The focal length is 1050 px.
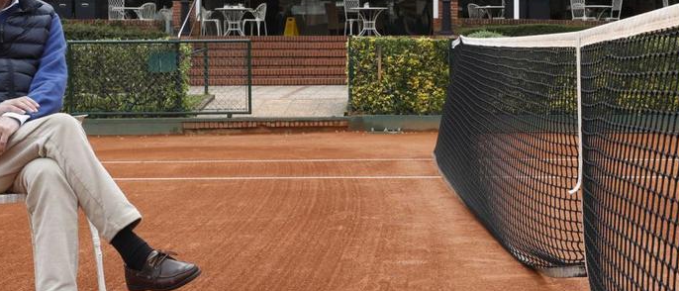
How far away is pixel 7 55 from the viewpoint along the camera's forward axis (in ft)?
14.3

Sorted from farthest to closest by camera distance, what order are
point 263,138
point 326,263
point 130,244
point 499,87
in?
point 263,138, point 499,87, point 326,263, point 130,244

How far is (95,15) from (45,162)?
21762mm

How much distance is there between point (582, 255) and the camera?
17.3ft

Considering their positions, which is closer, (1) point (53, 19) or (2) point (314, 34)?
(1) point (53, 19)

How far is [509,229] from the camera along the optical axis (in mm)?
6167

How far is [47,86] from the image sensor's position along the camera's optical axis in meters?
4.31

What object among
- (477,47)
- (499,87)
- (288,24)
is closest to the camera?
(499,87)

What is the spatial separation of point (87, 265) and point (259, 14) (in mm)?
19494

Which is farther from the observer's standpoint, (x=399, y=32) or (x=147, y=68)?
(x=399, y=32)

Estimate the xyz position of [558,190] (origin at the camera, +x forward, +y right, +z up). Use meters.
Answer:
(7.09, 1.49, -0.31)

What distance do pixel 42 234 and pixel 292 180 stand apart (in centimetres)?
556

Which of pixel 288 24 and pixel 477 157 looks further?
pixel 288 24

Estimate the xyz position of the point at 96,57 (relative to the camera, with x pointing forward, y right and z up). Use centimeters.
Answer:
(1477, -333, 121)

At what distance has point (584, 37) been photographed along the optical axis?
16.4ft

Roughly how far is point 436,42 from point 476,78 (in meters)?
6.28

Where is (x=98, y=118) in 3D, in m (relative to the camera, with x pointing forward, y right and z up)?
(14.91, -3.33, 0.38)

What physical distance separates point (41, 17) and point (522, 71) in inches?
145

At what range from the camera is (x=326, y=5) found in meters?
29.2

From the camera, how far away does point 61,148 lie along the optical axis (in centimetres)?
397

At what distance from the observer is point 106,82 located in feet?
48.5

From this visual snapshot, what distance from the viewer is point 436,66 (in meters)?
14.9

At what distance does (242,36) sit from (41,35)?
63.5ft
